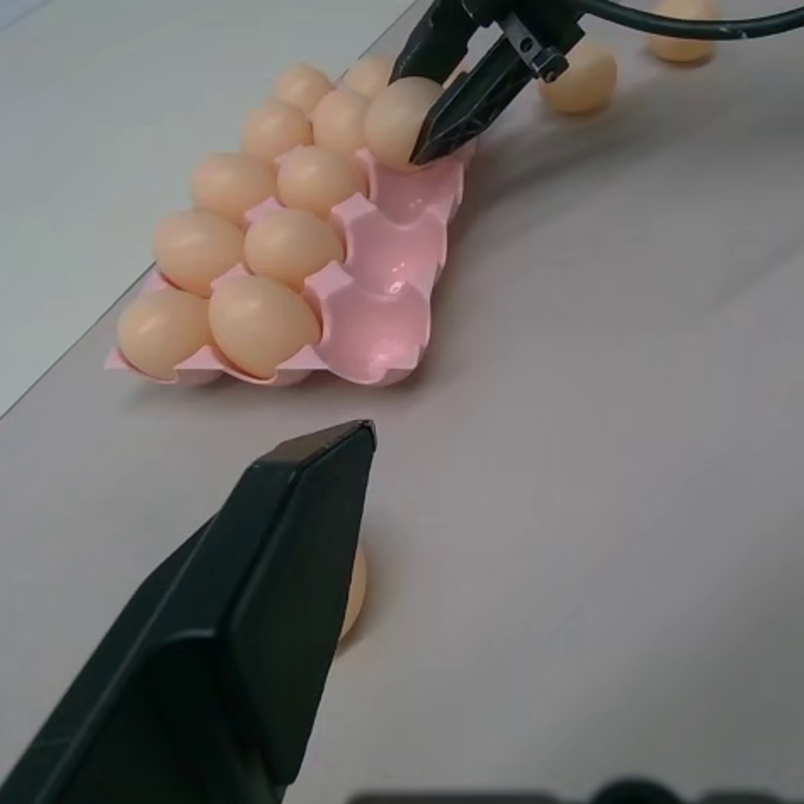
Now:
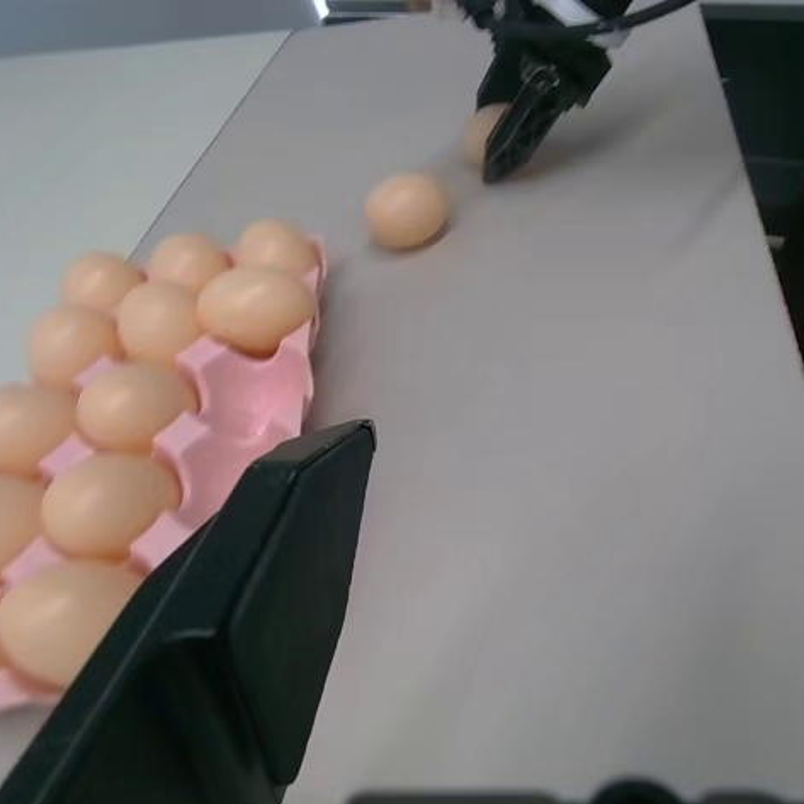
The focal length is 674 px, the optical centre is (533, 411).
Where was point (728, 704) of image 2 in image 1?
[755, 506]
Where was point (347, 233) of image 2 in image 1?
hidden
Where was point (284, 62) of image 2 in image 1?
out of view
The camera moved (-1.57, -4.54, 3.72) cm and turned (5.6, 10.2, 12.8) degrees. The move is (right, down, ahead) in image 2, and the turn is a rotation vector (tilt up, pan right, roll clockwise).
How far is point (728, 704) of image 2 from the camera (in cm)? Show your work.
In image 1: (755, 506)
Lens distortion: small
With the camera's turn undone = (755, 506) rotated by (-5.6, -10.2, -12.8) degrees = (653, 531)
Disparity in y = 531 − 704 = -173 px
Pixels from centre = 531 − 411 = 120 px
Depth = (focal length × move down − pixels from centre × move ahead) / disparity = (674 × (-4.54) − 120 × 3.72) / (-173) = (-3059.96 − 446.4) / (-173) = -3506.36 / (-173) = 20.3 cm
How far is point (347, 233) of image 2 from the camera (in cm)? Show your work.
In image 1: hidden, so can't triangulate
Depth by eye ≈ 39.2 cm
